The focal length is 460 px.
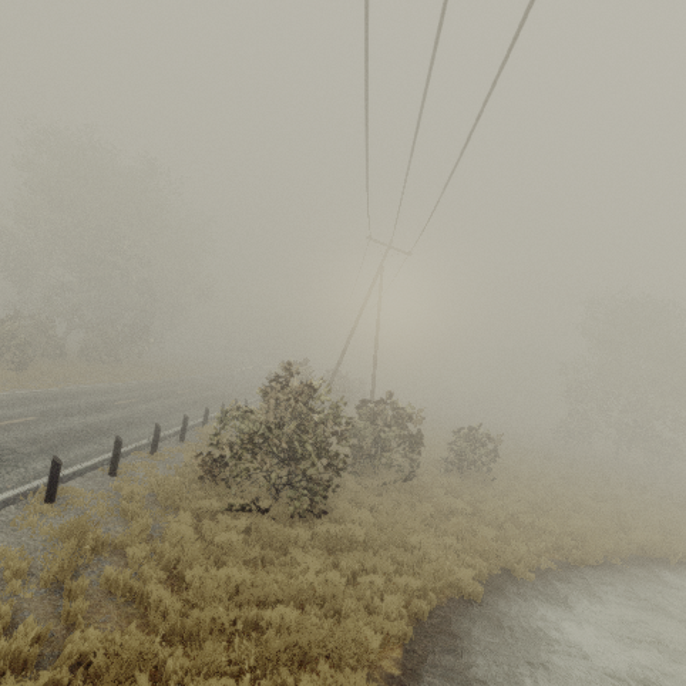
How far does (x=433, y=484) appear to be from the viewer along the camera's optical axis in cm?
1694

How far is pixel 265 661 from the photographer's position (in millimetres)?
5736

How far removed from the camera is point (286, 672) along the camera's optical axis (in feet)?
18.2

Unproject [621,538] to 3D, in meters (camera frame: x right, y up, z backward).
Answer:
(9.07, -6.44, -14.66)

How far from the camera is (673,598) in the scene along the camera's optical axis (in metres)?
12.0

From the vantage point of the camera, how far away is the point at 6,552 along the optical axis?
709cm

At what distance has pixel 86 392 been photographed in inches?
862

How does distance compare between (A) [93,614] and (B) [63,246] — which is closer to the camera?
(A) [93,614]

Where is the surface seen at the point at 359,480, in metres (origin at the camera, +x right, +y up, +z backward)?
(0.58, -4.99, -16.05)

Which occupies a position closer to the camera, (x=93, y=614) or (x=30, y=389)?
(x=93, y=614)

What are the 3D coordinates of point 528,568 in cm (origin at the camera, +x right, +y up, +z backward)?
(488, -598, -1174)

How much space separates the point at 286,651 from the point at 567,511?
15098 millimetres

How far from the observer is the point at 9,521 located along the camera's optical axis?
8.24 m

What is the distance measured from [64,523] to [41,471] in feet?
10.0

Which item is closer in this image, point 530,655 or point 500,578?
point 530,655

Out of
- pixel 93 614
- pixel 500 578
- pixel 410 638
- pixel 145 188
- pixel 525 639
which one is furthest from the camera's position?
pixel 145 188

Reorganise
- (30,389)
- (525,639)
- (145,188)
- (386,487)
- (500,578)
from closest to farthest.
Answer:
(525,639)
(500,578)
(386,487)
(30,389)
(145,188)

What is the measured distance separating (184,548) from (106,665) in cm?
297

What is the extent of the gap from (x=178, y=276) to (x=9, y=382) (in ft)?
104

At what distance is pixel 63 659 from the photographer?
522 centimetres
